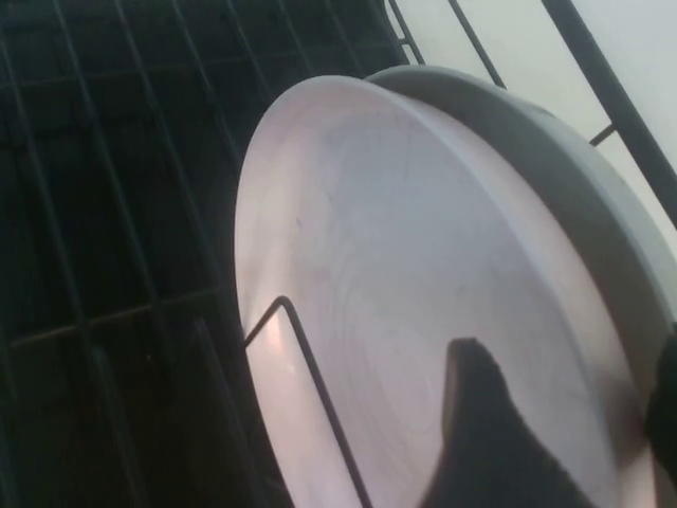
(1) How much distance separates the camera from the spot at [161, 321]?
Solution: 30.1 cm
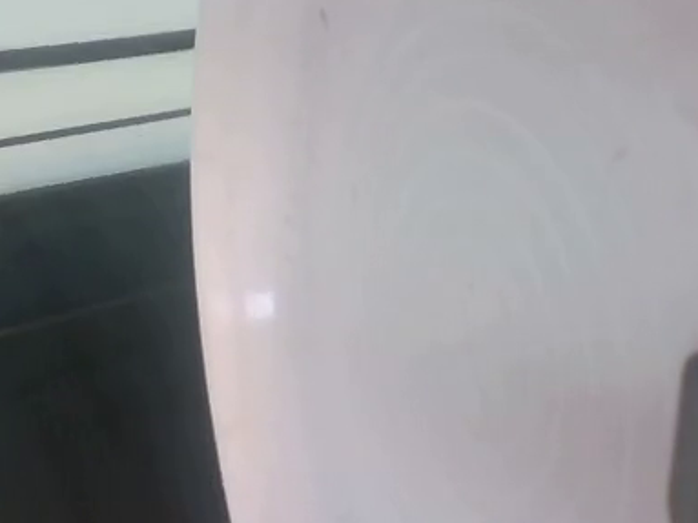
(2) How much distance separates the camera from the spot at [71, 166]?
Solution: 59.4 cm
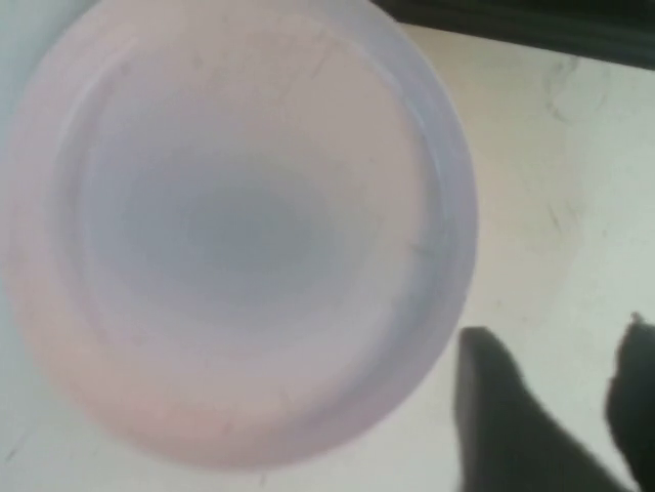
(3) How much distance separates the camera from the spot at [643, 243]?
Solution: 21.7 cm
